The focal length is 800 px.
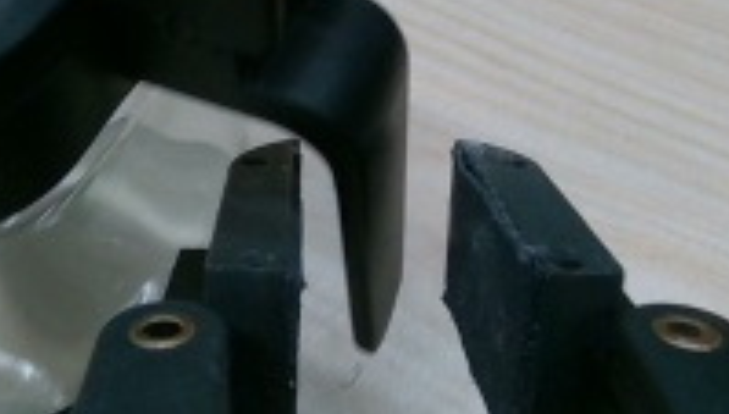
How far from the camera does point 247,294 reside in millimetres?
74

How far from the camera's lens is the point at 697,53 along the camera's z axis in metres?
0.199

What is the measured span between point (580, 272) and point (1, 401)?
10.3cm

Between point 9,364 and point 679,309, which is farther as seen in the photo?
point 9,364

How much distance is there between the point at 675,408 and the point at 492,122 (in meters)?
0.121

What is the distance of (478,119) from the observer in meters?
0.179

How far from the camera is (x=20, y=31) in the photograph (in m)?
0.068

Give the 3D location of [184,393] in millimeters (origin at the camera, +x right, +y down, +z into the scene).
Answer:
(-14, 14, 62)

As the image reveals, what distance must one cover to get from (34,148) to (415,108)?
0.114m

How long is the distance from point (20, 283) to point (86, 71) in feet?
0.266

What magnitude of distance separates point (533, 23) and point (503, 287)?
0.429 feet

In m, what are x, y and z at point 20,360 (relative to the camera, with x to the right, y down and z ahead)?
(-0.060, 0.027, 0.136)

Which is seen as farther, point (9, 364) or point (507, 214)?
point (9, 364)

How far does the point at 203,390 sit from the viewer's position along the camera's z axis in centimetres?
6.3

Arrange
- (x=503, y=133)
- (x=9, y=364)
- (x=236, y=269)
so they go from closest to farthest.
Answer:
(x=236, y=269), (x=9, y=364), (x=503, y=133)

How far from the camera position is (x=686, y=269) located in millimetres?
163

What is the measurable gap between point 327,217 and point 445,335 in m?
0.033

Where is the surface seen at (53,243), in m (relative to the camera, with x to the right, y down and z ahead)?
(-0.060, 0.007, 0.149)

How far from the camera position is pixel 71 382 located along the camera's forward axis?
13.5 centimetres

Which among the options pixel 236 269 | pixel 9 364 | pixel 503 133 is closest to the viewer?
pixel 236 269

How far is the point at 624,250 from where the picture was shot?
0.164 m

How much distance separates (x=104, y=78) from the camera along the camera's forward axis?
0.081 m

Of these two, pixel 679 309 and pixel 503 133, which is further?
pixel 503 133
